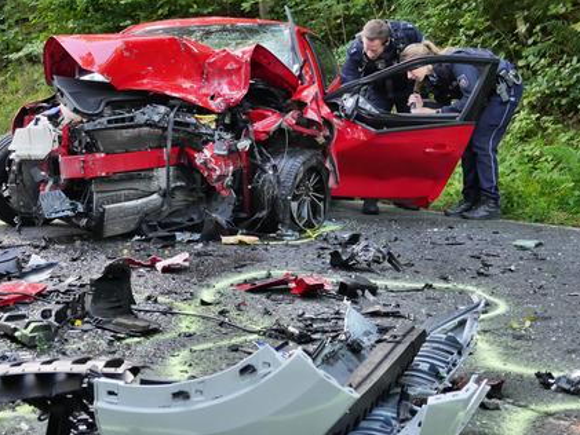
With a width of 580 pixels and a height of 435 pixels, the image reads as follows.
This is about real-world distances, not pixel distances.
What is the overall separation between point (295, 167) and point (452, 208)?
1.99 m

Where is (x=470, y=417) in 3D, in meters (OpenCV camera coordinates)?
(0.56, 0.62, 2.57)

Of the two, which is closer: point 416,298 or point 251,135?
point 416,298

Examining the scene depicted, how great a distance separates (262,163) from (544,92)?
545 centimetres

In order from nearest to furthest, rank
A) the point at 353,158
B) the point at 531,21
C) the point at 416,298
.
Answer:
the point at 416,298
the point at 353,158
the point at 531,21

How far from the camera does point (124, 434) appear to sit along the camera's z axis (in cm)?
211

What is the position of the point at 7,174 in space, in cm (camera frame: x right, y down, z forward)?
(-230, -35, 649)

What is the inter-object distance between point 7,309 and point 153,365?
3.88ft

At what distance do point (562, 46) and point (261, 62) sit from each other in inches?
230

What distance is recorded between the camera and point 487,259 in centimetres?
559

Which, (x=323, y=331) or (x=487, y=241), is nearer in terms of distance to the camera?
(x=323, y=331)

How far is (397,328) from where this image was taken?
10.3 ft

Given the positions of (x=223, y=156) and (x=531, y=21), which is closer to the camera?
(x=223, y=156)

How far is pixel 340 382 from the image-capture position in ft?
8.66

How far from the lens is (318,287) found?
4.45 metres

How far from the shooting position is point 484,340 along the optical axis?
377cm

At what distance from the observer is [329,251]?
5.76 metres

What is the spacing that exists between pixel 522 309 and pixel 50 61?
3852mm

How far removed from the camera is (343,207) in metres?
8.02

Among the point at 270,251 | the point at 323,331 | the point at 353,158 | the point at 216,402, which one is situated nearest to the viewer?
the point at 216,402

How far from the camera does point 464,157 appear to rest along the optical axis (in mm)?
7466

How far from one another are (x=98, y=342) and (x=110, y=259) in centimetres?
185

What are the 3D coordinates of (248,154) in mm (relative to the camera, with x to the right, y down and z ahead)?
(-325, -490, 6353)
